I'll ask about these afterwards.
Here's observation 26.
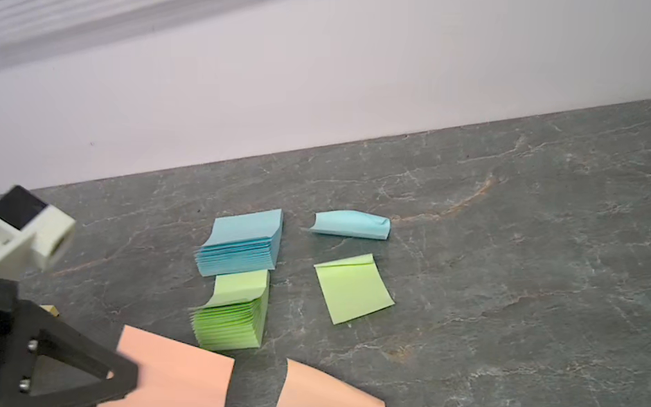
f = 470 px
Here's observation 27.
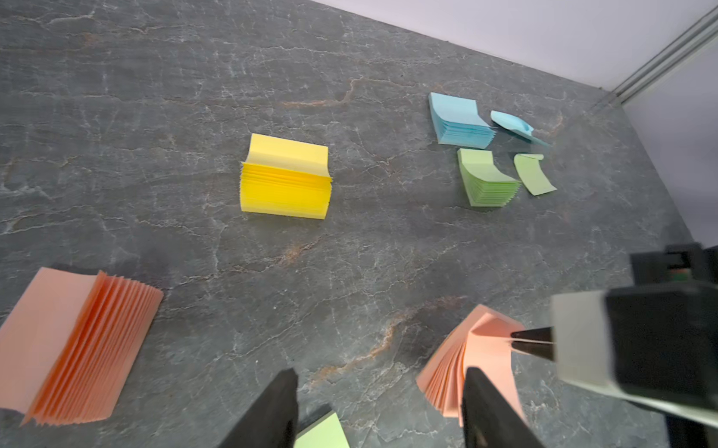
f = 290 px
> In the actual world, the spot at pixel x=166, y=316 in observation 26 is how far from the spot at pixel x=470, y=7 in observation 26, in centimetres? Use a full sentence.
The spot at pixel x=166, y=316 in observation 26 and the spot at pixel x=470, y=7 in observation 26 are 41.1 centimetres apart.
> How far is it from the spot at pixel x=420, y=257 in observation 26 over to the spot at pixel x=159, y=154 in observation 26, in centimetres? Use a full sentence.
The real-world distance between the spot at pixel x=420, y=257 in observation 26 and the spot at pixel x=159, y=154 in observation 26 is approximately 39.8 centimetres.
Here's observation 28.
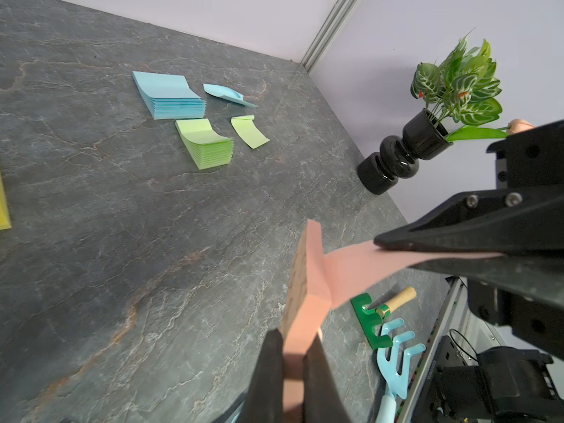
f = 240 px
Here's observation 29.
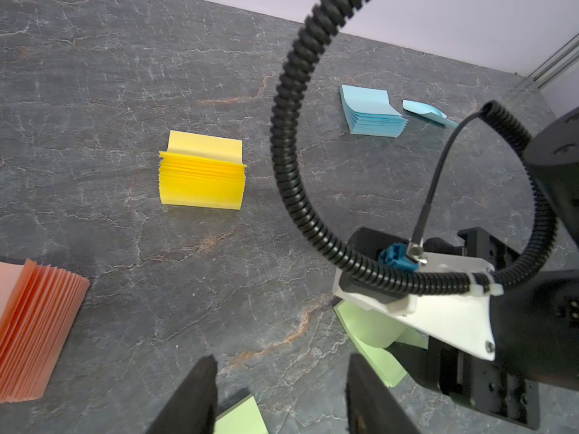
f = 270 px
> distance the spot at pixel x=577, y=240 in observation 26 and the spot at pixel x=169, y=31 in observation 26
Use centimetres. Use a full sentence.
Measured point to point, the spot at pixel x=577, y=240 in observation 26 and the spot at pixel x=169, y=31 in observation 26 are 47.2 centimetres apart.
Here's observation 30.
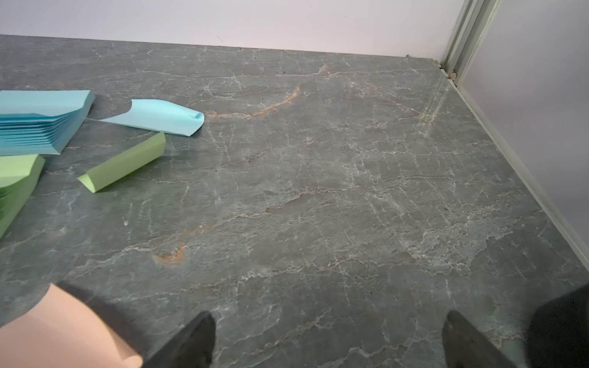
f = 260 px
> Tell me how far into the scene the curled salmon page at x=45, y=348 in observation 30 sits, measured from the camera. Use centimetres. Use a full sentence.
The camera sees the curled salmon page at x=45, y=348 in observation 30 at a depth of 15.7 centimetres.
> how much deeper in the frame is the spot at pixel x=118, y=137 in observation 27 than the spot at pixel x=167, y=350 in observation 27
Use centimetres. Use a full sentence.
Seen from the camera, the spot at pixel x=118, y=137 in observation 27 lies further off than the spot at pixel x=167, y=350 in observation 27 by about 4.8 centimetres.
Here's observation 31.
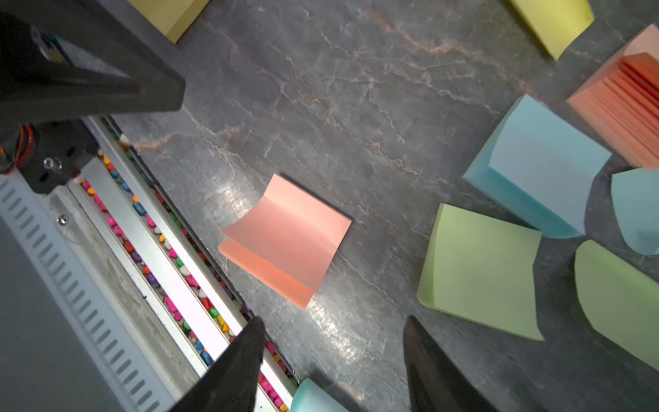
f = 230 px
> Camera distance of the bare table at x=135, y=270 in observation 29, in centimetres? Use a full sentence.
Along the camera's viewing axis, the bare table at x=135, y=270 in observation 29 is 22.9 centimetres out.
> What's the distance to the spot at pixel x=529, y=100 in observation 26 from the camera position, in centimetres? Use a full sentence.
From the lens, the spot at pixel x=529, y=100 in observation 26 is about 55.2 centimetres away.
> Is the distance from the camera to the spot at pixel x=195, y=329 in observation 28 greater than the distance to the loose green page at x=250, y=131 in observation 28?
no
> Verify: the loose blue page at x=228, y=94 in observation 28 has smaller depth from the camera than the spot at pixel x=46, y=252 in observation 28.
no
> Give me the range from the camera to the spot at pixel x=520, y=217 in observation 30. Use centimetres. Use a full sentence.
The scene depth at the spot at pixel x=520, y=217 in observation 30 is 20.1 centimetres.
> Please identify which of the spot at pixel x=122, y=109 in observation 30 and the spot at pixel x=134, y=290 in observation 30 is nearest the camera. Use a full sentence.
Checking the spot at pixel x=122, y=109 in observation 30 against the spot at pixel x=134, y=290 in observation 30, the one with less depth is the spot at pixel x=134, y=290 in observation 30.
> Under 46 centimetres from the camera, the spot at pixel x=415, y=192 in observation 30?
yes
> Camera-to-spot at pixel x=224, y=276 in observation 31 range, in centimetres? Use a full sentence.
From the lens, the spot at pixel x=224, y=276 in observation 31 is about 21.3 centimetres away.
